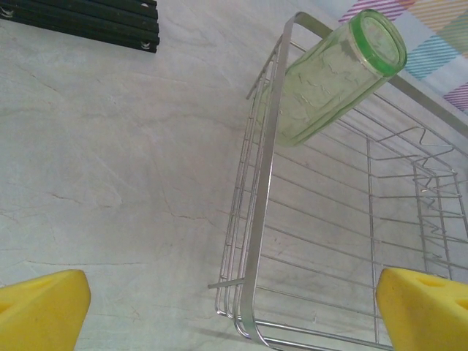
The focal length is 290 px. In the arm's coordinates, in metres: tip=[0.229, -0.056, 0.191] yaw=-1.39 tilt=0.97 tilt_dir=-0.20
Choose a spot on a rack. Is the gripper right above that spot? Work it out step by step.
Rack: at (363, 200)
Going straight down, the gripper lands at: (127, 295)
Error right in the picture ~ 0.309 m
Error up in the picture ~ 0.129 m
Picture right, in the arm's axes = (cos(yaw), sin(yaw)) = (cos(-1.39), sin(-1.39)) = (0.180, -0.984)
Picture up, in the arm's axes = (-sin(yaw), cos(yaw)) = (0.984, 0.180)
Move = error right * picture right + error up * picture up = 0.309 * (0.180, -0.984) + 0.129 * (0.984, 0.180) = (0.183, -0.281) m
Goal = tip + move = (0.229, -0.056) + (0.183, -0.281) = (0.412, -0.337) m
Distance to move = sqrt(0.183**2 + (-0.281)**2) = 0.335 m
Lined up (within 0.02 m)? 0.335 >= 0.02, so no
